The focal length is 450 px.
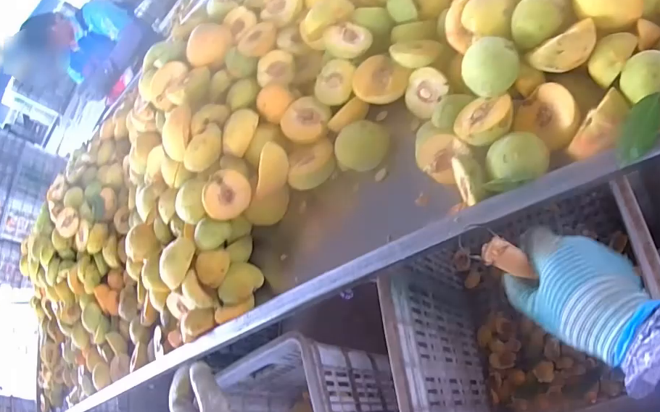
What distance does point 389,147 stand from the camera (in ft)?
1.710

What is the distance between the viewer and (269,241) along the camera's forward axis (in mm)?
631

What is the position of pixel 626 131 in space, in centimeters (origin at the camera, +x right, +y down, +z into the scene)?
(22.2, -6.8, 28.9)

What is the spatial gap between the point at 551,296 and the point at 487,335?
0.495 meters

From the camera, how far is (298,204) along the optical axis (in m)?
0.603

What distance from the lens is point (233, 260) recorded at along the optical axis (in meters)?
0.592

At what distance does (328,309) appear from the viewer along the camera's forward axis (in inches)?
48.69

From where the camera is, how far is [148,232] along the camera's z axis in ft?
2.347

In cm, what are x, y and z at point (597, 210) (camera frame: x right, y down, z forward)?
(47.0, -0.4, 69.3)

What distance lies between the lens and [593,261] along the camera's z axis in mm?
282

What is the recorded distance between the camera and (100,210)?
943 mm

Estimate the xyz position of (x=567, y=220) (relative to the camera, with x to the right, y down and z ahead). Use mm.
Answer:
(423, 18, 722)

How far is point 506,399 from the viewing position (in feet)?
2.187
